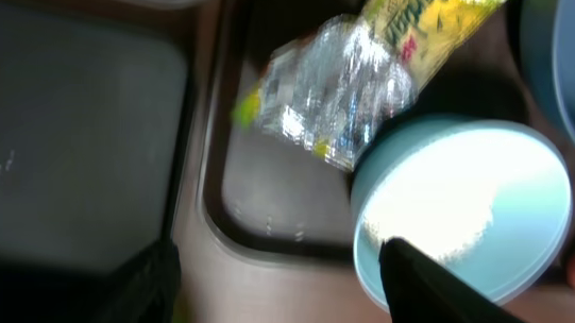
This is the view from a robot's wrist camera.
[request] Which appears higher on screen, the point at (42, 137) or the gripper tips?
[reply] the point at (42, 137)
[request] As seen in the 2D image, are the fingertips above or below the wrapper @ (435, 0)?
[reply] below
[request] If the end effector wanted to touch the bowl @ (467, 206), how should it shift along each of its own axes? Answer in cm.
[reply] 12.6 cm to the right, then 7.1 cm down, then 11.2 cm forward
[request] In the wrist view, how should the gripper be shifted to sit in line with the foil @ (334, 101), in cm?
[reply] 3.1 cm to the right, then 0.7 cm up
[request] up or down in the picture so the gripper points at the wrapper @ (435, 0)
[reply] up
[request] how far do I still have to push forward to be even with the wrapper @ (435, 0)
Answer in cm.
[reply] 12.5 cm
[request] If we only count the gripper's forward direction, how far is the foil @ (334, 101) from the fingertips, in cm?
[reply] 10.1 cm
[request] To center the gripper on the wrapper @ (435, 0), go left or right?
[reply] right
